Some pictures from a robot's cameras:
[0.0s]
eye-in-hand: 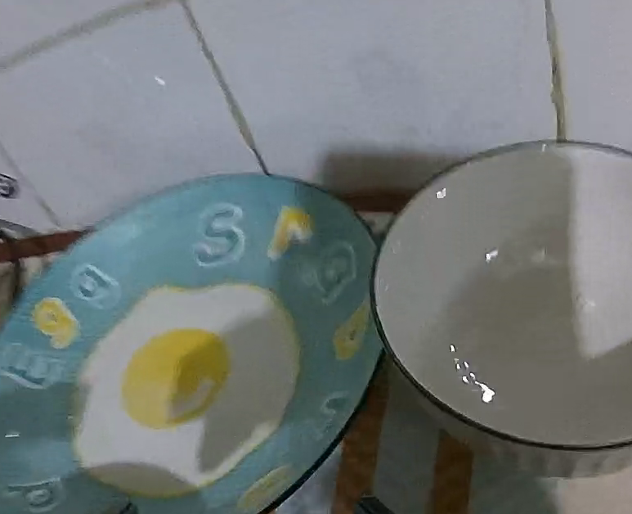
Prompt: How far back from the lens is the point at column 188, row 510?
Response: 20.4 cm

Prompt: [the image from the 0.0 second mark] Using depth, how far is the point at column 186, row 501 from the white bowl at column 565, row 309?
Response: 16.1 cm

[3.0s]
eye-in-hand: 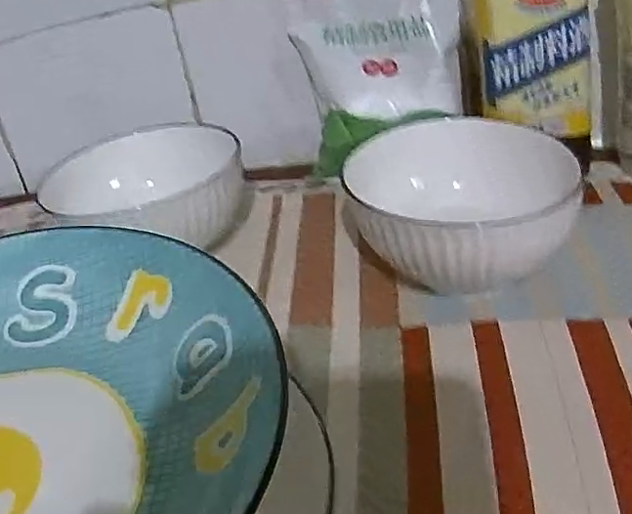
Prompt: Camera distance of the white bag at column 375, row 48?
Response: 45.2 cm

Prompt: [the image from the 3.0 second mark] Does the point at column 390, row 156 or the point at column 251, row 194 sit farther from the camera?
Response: The point at column 251, row 194

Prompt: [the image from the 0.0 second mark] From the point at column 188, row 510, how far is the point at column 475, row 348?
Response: 12.3 cm

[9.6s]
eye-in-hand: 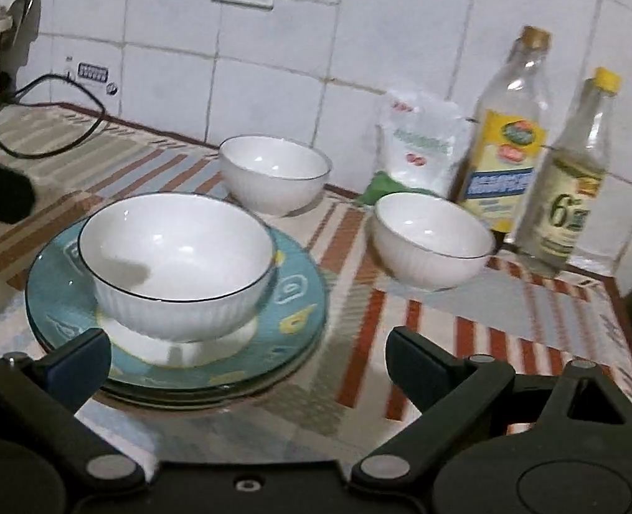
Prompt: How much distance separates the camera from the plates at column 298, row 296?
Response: 31.8 cm

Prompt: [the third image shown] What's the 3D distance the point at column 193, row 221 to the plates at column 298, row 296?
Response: 8.7 cm

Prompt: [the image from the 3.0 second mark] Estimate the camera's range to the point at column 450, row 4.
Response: 43.8 cm

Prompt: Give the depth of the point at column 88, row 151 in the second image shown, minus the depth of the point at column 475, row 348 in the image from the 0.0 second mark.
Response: 21.5 cm

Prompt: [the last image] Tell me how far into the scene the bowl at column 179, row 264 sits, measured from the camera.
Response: 30.7 cm

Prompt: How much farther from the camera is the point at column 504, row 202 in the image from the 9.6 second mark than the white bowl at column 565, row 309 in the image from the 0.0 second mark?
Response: 27.3 cm

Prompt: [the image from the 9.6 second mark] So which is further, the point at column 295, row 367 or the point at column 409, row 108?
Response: The point at column 409, row 108

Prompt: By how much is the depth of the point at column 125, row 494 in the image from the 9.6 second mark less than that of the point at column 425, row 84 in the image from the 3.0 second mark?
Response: 39.0 cm

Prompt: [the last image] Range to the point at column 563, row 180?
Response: 46.0 cm

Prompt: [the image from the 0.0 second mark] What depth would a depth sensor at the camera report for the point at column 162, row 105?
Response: 29.6 cm

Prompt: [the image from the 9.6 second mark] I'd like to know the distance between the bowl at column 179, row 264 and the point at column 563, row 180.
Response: 41.1 cm

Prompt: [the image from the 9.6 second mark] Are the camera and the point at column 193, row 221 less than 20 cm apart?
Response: No

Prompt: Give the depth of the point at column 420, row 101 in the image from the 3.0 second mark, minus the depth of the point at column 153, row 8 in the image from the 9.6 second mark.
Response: -9.6 cm

